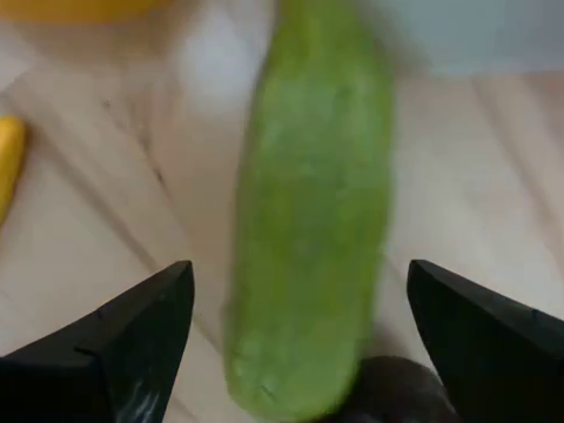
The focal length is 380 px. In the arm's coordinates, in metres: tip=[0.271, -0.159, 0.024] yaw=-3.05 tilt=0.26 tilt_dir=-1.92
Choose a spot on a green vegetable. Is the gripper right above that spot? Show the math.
Green vegetable: pixel (314, 201)
Going straight down, the gripper lands at: (303, 279)
Error right in the image ≈ 0.001 m
Error up in the image ≈ 0.023 m
Image right, in the arm's axes = (cos(yaw), sin(yaw)) = (cos(-3.05), sin(-3.05)) = (-0.996, -0.091)
Image up, in the arm's axes = (-sin(yaw), cos(yaw)) = (0.091, -0.996)
Move = error right × image right + error up × image up = 0.001 × (-0.996, -0.091) + 0.023 × (0.091, -0.996) = (0.001, -0.023) m
Goal = tip + move = (0.271, -0.159) + (0.001, -0.023) = (0.272, -0.182) m
Distance to move = √(0.001² + (-0.023)²) = 0.023 m
Lined up (within 0.02 m)? 0.023 ≥ 0.02, so no
